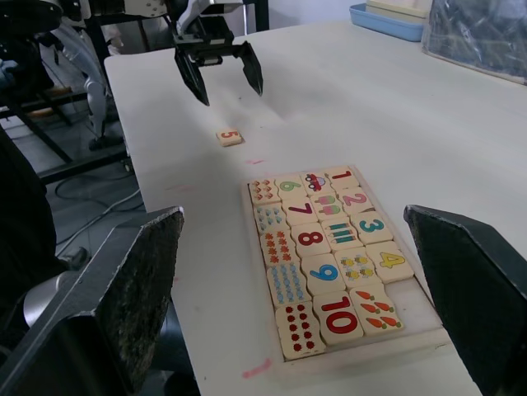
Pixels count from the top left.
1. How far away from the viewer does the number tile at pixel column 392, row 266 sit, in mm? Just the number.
252
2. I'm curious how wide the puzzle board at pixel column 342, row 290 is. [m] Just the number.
0.128
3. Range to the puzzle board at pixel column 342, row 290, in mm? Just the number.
238
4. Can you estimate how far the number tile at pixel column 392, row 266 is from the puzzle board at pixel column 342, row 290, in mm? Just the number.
47
